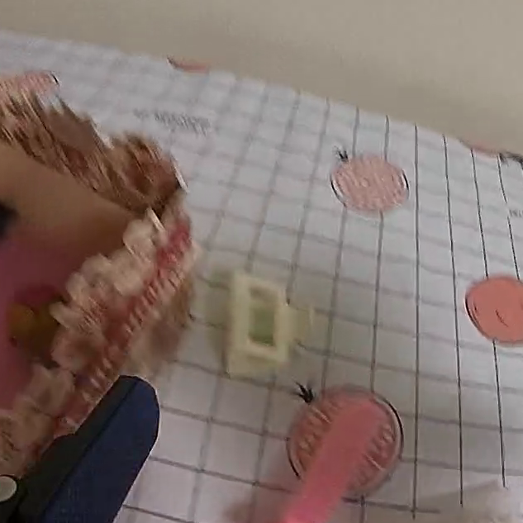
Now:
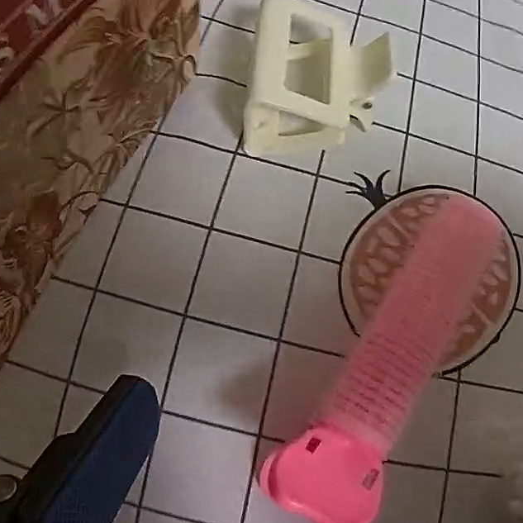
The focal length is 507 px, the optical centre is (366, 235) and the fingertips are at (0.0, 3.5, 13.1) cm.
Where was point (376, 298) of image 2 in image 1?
[310, 457]
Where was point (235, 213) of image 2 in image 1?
[224, 411]
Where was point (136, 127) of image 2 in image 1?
[166, 362]
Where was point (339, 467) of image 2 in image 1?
out of view
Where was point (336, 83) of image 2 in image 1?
[279, 331]
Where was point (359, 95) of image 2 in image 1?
[295, 336]
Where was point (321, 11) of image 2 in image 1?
[268, 271]
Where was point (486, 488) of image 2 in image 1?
out of view
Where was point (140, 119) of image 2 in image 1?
[168, 357]
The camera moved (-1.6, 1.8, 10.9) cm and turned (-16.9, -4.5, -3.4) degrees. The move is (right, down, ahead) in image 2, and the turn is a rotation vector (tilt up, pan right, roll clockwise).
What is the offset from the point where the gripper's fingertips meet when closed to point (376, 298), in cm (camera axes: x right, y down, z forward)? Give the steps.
Same point in image 1: (310, 457)
Lens distortion: too large to triangulate
Depth ≈ 14.8 cm
Right of the camera = (x − centre x) × depth / focal length = (376 − 366) × 14.8 / 507 = 0.3 cm
Down from the camera = (y − centre y) × depth / focal length = (298 − 235) × 14.8 / 507 = 1.8 cm
From the fingertips = (right, down, depth) − fingertips = (0.3, 1.8, 14.8) − (0.0, 3.5, 13.1) = (0.3, -1.7, 1.7) cm
Is that point where the fingertips would close? no
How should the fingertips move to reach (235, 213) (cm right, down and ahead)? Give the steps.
Same point in image 1: (224, 411)
Lens distortion: too large to triangulate
Depth ≈ 14.6 cm
Right of the camera = (x − centre x) × depth / focal length = (235 − 366) × 14.6 / 507 = -3.8 cm
Down from the camera = (y − centre y) × depth / focal length = (213 − 235) × 14.6 / 507 = -0.6 cm
From the fingertips = (right, down, depth) − fingertips = (-3.8, -0.6, 14.6) − (0.0, 3.5, 13.1) = (-3.8, -4.1, 1.5) cm
Is that point where the fingertips would close? no
